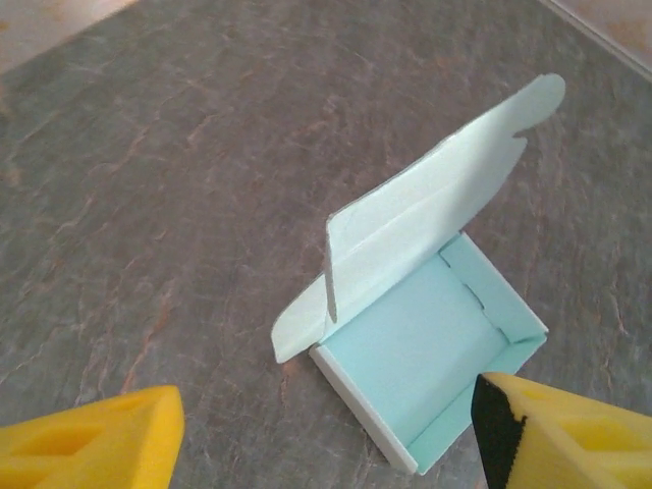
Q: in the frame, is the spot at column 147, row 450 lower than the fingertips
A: Yes.
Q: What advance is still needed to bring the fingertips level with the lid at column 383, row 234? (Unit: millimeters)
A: 115 mm in the pointing direction.
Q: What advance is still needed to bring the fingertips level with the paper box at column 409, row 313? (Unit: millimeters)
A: 206 mm in the pointing direction.
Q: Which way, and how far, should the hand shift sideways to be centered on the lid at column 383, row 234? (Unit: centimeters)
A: For the lid at column 383, row 234: 2.8 cm right.
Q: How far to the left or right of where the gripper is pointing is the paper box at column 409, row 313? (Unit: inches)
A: Looks like 2.7 in right.
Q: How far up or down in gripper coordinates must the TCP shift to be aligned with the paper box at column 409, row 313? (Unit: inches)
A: It's 4.8 in down in the gripper's frame.
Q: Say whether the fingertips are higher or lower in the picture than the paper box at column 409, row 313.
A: The fingertips are lower in the picture.
